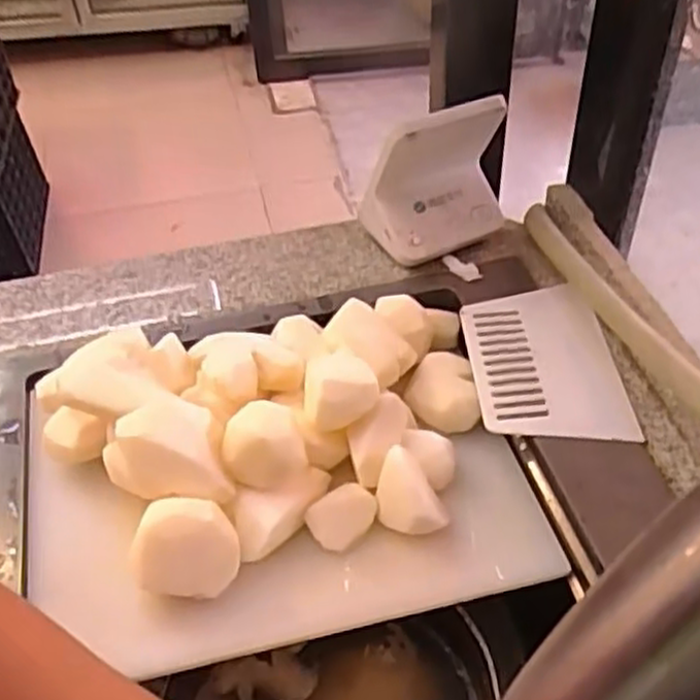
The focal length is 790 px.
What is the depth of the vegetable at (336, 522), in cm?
58.3
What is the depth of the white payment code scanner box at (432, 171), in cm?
72.8
